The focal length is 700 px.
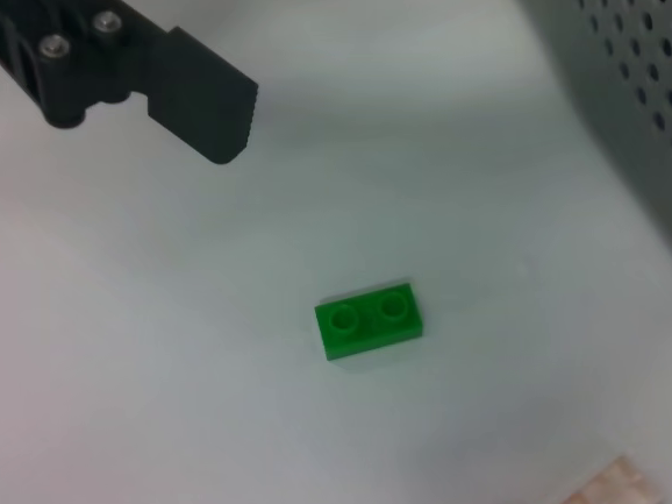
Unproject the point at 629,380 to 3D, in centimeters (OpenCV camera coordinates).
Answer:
(9.0, 3.9, 21.5)

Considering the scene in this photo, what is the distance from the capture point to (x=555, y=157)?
25.1cm

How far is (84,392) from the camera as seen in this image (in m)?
0.225

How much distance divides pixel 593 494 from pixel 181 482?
120 millimetres

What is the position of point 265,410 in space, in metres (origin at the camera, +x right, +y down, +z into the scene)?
(-0.022, 0.049, 0.219)

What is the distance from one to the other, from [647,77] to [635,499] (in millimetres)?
121

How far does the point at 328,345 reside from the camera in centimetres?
22.2

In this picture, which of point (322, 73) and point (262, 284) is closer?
point (262, 284)

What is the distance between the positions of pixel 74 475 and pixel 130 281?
6.3cm

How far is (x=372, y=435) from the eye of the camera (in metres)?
0.214

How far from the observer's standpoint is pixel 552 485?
0.204 m

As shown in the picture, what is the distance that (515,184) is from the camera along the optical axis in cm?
24.8

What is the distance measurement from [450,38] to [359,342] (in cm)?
13.2

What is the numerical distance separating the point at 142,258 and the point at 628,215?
166 millimetres

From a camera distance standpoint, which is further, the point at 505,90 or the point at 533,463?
the point at 505,90

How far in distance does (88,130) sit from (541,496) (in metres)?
0.201

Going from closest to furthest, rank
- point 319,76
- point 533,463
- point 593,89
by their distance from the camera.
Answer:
1. point 533,463
2. point 593,89
3. point 319,76

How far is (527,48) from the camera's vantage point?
0.272 metres

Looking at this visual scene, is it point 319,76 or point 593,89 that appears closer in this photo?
point 593,89

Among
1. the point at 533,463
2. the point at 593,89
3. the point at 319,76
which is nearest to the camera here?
the point at 533,463

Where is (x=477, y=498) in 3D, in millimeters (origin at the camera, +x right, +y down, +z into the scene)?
(41, 71, 204)

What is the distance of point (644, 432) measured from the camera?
0.683 feet

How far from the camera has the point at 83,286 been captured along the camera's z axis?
0.791ft
